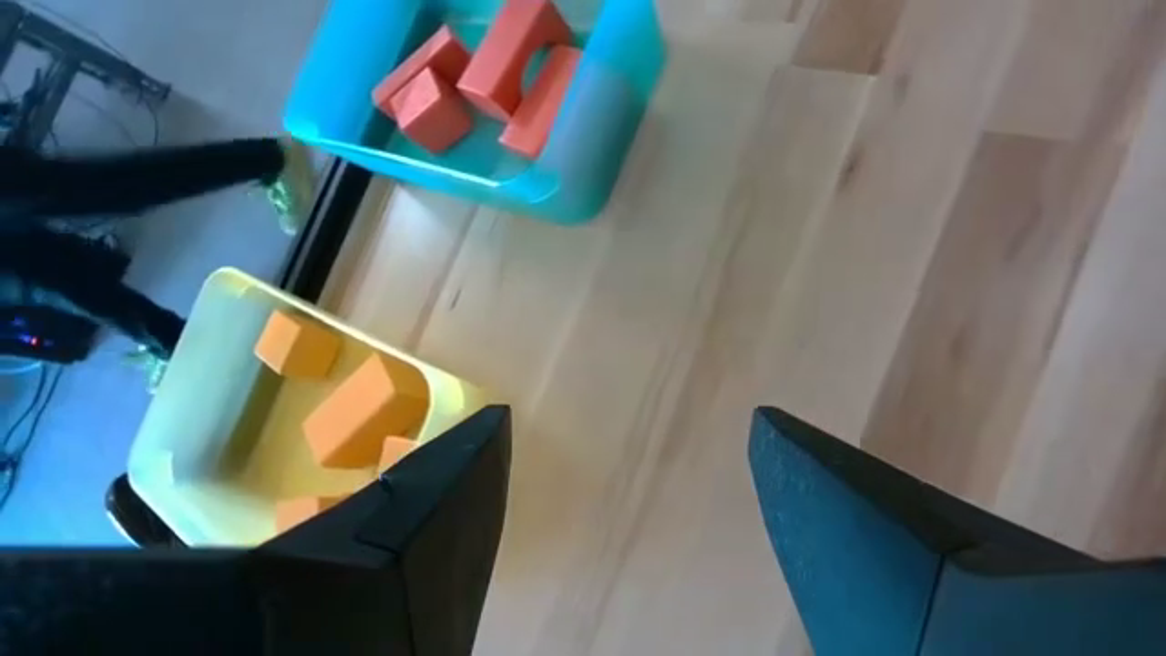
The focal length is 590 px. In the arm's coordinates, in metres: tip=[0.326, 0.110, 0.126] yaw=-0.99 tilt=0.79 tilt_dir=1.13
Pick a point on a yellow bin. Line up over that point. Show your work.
Yellow bin: pixel (221, 456)
Spot straight below the gripper: (781, 477)
Offset right in the image ≈ -0.320 m
Offset up in the image ≈ 0.020 m
Image right, in the arm's axes = (cos(yaw), sin(yaw)) = (cos(-0.99), sin(-0.99)) = (0.549, -0.836)
Image up, in the arm's axes = (-sin(yaw), cos(yaw)) = (0.836, 0.549)
Move = offset right × image right + offset up × image up = -0.320 × (0.549, -0.836) + 0.020 × (0.836, 0.549) = (-0.159, 0.278) m
Target = tip + move = (0.326, 0.110) + (-0.159, 0.278) = (0.167, 0.388) m
Distance to move = √((-0.159)² + 0.278²) = 0.320 m
Lined up already (within 0.02 m)? 0.320 ≥ 0.02, so no
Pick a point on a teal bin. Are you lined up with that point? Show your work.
Teal bin: pixel (552, 188)
Spot straight below the gripper: (781, 477)
Offset right in the image ≈ -0.073 m
Offset up in the image ≈ 0.117 m
Image right, in the arm's axes = (cos(yaw), sin(yaw)) = (cos(-0.99), sin(-0.99)) = (0.549, -0.836)
Image up, in the arm's axes = (-sin(yaw), cos(yaw)) = (0.836, 0.549)
Move = offset right × image right + offset up × image up = -0.073 × (0.549, -0.836) + 0.117 × (0.836, 0.549) = (0.058, 0.125) m
Target = tip + move = (0.326, 0.110) + (0.058, 0.125) = (0.384, 0.235) m
Distance to move = √(0.058² + 0.125²) = 0.138 m
Lined up (within 0.02 m)? 0.138 ≥ 0.02, so no
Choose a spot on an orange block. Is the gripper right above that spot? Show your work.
Orange block: pixel (529, 28)
Spot straight below the gripper: (781, 477)
Offset right in the image ≈ -0.096 m
Offset up in the image ≈ 0.225 m
Image right, in the arm's axes = (cos(yaw), sin(yaw)) = (cos(-0.99), sin(-0.99)) = (0.549, -0.836)
Image up, in the arm's axes = (-sin(yaw), cos(yaw)) = (0.836, 0.549)
Move = offset right × image right + offset up × image up = -0.096 × (0.549, -0.836) + 0.225 × (0.836, 0.549) = (0.135, 0.204) m
Target = tip + move = (0.326, 0.110) + (0.135, 0.204) = (0.461, 0.314) m
Distance to move = √(0.135² + 0.204²) = 0.245 m
Lined up (within 0.02 m)? 0.245 ≥ 0.02, so no
